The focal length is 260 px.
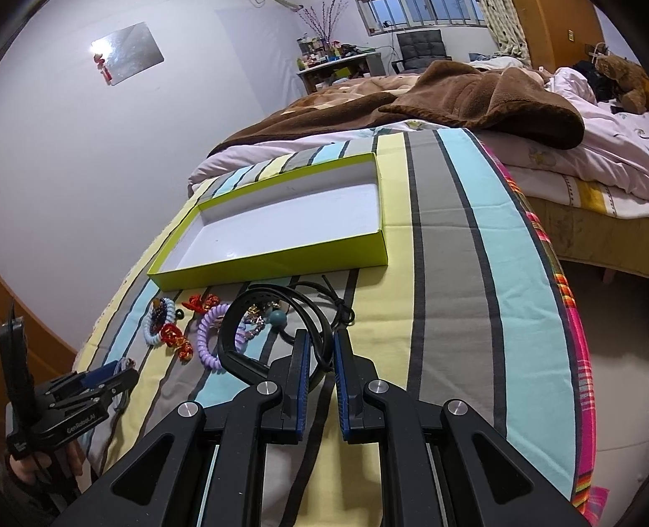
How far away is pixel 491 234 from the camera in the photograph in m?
0.18

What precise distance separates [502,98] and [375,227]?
0.43 metres

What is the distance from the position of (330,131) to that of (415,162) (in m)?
0.46

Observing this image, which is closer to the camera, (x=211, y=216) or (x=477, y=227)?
(x=477, y=227)

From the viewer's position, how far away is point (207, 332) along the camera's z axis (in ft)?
0.65

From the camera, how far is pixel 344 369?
8.3 cm

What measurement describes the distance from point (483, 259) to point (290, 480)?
19.4 centimetres

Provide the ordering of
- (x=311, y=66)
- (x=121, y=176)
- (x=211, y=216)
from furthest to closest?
(x=311, y=66) → (x=121, y=176) → (x=211, y=216)

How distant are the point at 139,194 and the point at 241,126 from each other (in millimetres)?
890

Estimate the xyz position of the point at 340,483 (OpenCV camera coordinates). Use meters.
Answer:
(0.009, 0.114, 0.097)

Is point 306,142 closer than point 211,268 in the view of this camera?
No

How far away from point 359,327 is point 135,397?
22.5 cm

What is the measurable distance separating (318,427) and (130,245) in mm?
1411

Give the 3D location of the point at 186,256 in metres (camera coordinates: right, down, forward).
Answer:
(-0.191, -0.012, 0.321)

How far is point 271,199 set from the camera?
0.34 metres

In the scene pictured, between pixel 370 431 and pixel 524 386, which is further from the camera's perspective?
pixel 524 386

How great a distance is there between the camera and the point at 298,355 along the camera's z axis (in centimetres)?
9.4

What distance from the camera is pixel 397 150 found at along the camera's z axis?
33.9 centimetres

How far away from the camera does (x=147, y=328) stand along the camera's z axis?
0.752 ft

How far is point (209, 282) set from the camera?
9.74 inches

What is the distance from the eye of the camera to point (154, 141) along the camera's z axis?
1087 mm

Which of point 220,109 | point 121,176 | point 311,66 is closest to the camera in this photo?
point 121,176

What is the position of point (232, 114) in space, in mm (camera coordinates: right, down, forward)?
(-640, -1065, 1511)
